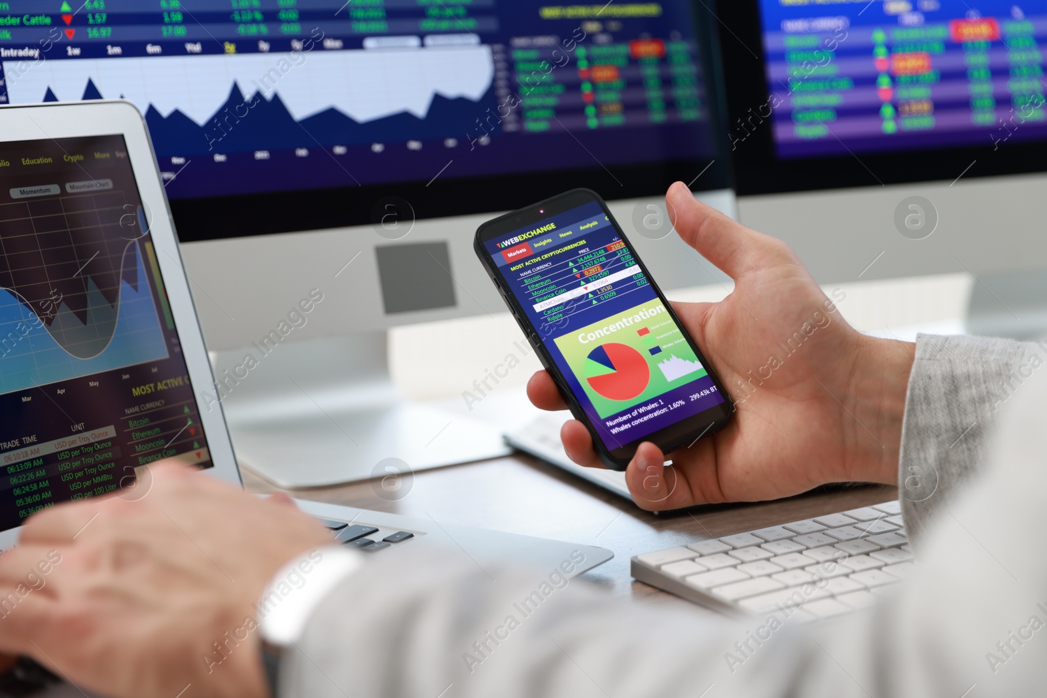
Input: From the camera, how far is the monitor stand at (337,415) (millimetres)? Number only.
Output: 801
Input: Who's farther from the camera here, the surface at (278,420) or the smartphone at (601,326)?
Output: surface at (278,420)
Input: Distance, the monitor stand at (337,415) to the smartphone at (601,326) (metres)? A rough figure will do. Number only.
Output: 0.27
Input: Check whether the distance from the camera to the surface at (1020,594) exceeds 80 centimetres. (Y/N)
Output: N
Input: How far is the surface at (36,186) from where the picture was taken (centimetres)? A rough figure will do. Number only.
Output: 53
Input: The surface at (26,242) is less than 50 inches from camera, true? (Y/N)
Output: Y
